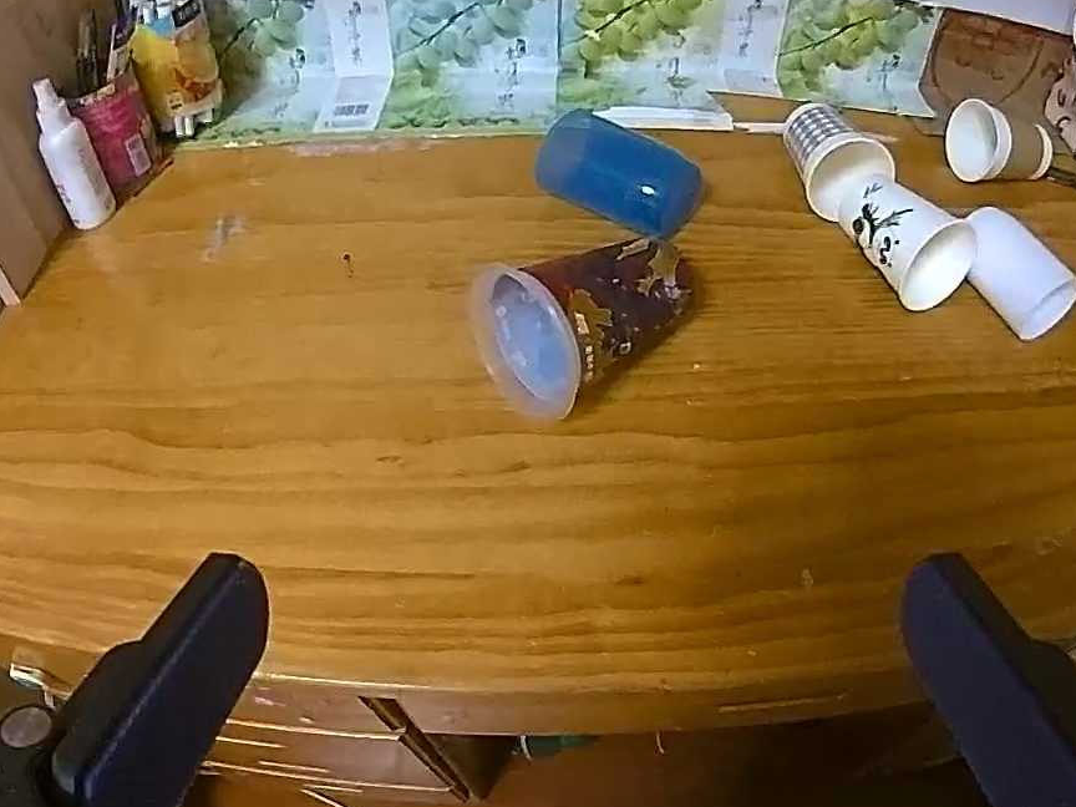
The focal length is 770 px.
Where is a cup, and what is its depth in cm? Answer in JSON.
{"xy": [557, 328], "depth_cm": 38.1}
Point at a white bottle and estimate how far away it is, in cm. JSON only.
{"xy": [65, 148], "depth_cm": 48.7}
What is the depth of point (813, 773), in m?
0.924
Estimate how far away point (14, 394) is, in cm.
42.9
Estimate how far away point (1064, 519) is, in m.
0.387
